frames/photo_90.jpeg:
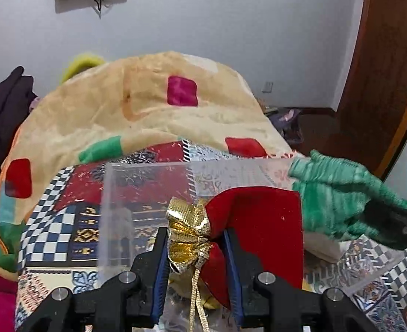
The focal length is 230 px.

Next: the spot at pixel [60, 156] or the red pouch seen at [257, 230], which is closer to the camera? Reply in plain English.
The red pouch seen at [257, 230] is closer to the camera.
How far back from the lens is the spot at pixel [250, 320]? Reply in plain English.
6.0 cm.
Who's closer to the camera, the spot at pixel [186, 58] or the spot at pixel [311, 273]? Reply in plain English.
The spot at pixel [311, 273].
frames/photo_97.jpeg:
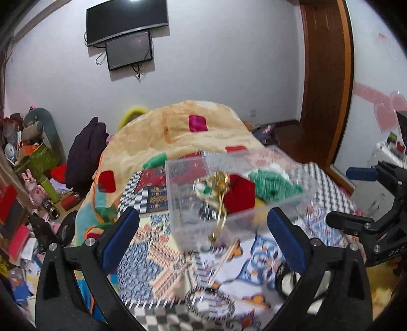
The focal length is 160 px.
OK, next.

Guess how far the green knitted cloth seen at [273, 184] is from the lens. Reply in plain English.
Roughly 26.3 cm.
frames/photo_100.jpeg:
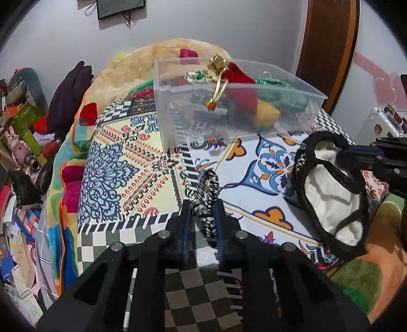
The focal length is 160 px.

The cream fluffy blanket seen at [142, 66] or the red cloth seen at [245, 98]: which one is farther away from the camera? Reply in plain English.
The cream fluffy blanket is further away.
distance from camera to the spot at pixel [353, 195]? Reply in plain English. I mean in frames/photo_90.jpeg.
13.7 cm.
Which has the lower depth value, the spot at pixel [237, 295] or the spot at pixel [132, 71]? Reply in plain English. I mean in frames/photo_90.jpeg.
The spot at pixel [237, 295] sits closer.
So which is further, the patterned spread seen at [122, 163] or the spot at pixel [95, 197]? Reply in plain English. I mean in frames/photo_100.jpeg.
The patterned spread seen at [122, 163], I'd say.
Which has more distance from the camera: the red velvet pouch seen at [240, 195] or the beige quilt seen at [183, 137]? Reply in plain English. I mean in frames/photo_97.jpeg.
The beige quilt, I'd say.
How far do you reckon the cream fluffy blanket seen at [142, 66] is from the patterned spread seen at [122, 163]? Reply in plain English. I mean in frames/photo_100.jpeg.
roughly 54.0 cm
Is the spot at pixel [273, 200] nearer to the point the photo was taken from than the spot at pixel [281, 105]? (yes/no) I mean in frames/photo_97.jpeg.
Yes.
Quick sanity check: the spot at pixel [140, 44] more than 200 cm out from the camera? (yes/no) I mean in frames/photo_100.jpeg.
No.
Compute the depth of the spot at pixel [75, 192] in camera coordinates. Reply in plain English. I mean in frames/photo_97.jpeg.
I'd say 60.1 cm.
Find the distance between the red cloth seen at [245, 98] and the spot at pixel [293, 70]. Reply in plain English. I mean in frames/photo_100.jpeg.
That's roughly 234.8 cm.
